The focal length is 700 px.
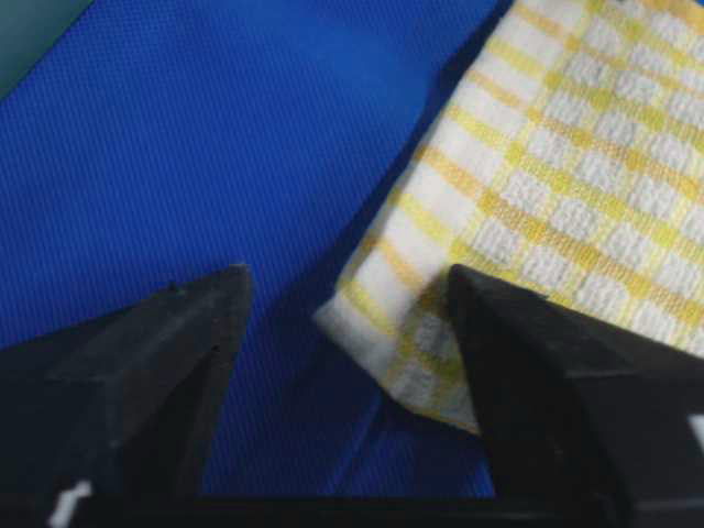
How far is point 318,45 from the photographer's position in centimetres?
16.1

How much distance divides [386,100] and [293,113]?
0.023 metres

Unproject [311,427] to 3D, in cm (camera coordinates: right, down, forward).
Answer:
(-0.6, 3.5, 14.2)

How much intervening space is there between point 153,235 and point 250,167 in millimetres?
25

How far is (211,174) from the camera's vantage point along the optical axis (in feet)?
0.490

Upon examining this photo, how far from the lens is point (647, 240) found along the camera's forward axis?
0.152 metres

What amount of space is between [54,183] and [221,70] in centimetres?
4.4

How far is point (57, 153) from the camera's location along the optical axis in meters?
0.144

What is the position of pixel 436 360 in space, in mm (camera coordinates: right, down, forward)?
(21, 22, 151)

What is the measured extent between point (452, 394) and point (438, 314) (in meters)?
0.018

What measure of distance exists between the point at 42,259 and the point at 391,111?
82 mm

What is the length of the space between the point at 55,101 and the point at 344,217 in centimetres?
6.6

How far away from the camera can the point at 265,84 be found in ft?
0.513

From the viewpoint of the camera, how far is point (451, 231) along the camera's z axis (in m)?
0.153

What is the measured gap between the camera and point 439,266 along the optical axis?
15.6cm

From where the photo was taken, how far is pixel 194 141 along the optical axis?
150mm

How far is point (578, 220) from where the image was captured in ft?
0.506

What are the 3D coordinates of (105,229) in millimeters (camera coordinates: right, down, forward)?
(-48, -6, 142)
